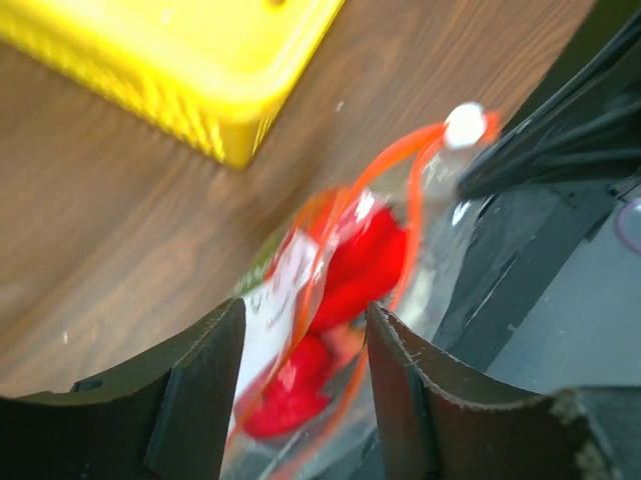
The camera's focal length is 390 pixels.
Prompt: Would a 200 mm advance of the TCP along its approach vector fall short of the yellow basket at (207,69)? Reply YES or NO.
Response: NO

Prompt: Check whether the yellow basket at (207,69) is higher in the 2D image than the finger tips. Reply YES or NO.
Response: YES

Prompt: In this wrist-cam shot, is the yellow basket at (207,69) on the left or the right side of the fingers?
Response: left

